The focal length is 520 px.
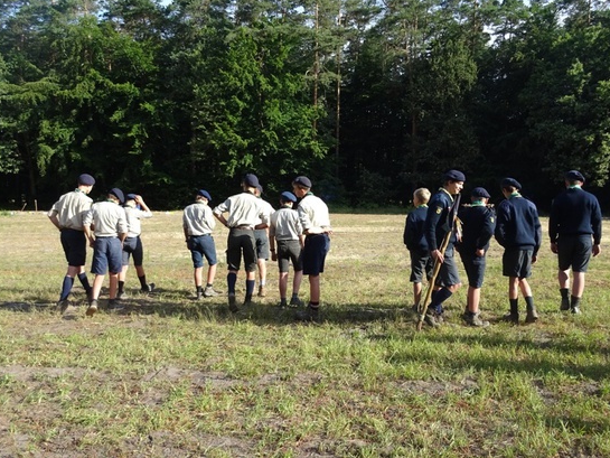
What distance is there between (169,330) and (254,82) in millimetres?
36547

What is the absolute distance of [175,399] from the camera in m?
4.32

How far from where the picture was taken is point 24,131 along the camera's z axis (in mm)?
42508

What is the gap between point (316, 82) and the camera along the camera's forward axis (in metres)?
42.6

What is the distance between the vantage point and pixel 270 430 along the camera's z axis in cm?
376

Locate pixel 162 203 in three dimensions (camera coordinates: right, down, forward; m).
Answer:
(-11.40, -2.08, 42.43)

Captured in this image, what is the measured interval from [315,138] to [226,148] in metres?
7.15

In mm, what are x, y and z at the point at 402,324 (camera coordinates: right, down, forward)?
(1260, 1227, 6597)

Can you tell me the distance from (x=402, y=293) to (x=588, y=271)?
4687 millimetres

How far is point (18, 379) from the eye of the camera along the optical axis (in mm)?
4924

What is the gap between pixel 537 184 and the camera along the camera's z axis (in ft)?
126

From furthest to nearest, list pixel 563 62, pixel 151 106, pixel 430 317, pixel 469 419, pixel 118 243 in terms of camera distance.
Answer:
1. pixel 151 106
2. pixel 563 62
3. pixel 118 243
4. pixel 430 317
5. pixel 469 419

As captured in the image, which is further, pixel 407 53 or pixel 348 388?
pixel 407 53

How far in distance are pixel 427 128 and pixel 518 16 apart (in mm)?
13049

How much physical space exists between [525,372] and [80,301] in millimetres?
6782

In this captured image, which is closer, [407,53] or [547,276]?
[547,276]

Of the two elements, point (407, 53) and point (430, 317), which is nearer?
point (430, 317)

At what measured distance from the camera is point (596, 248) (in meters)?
6.98

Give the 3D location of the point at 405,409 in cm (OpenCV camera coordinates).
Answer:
(79, 142, 402)

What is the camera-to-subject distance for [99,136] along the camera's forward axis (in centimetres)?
4287

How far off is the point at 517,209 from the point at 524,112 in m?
37.6

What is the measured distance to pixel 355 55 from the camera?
150ft

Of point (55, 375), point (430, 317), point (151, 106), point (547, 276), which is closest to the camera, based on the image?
point (55, 375)
